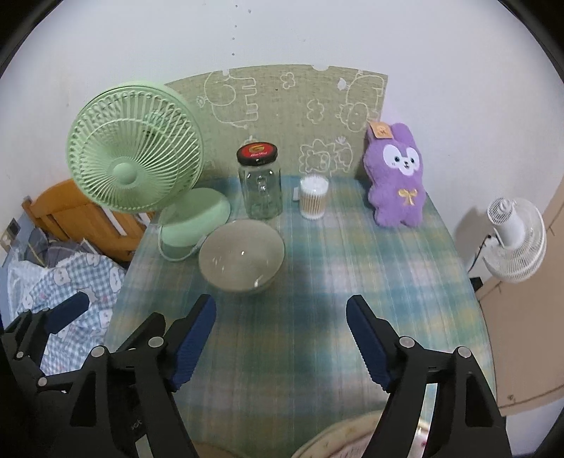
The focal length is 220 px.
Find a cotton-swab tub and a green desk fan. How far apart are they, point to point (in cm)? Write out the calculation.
Cotton-swab tub: pixel (313, 197), depth ≈ 38.9 cm
Green desk fan: pixel (136, 151), depth ≈ 20.3 cm
Offset across the image ≈ 23.5 cm
Depth offset = 38.9 - 20.3 = 18.6 cm
Straight-line distance = √(offset across the image² + depth offset²) = √(23.5² + 18.6²) = 30.0 cm
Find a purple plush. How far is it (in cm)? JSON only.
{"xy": [396, 175], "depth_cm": 36.2}
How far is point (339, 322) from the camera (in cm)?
29.9
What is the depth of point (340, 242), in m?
0.40
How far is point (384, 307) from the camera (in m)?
0.31
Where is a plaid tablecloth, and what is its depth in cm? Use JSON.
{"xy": [317, 268], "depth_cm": 36.1}
